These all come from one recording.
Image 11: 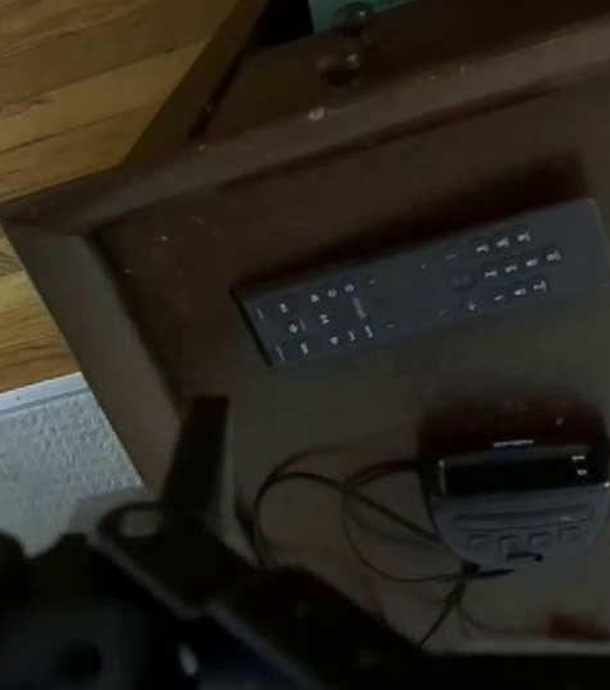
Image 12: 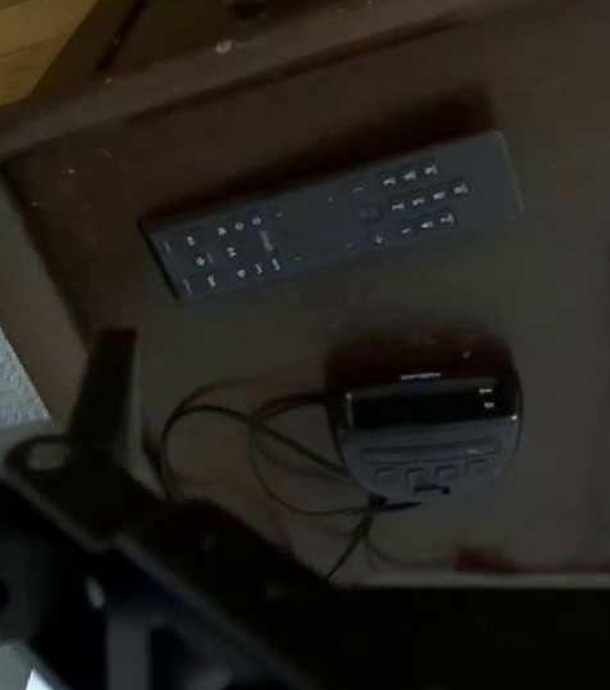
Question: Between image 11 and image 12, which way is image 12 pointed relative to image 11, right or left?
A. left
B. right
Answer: B

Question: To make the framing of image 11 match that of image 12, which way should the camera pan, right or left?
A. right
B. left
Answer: A

